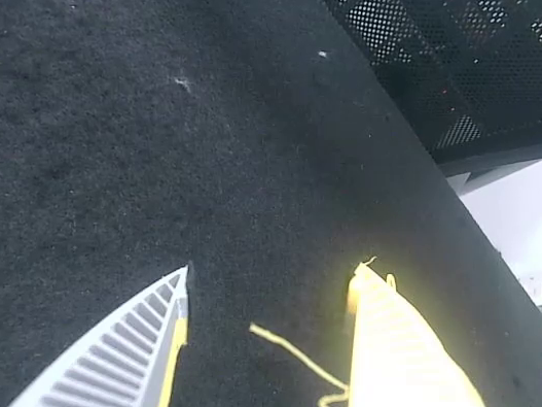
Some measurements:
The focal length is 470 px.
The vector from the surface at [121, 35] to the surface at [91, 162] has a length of 8.4cm.
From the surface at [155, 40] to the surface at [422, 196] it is 23.3cm.
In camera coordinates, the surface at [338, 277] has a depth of 27.3cm.
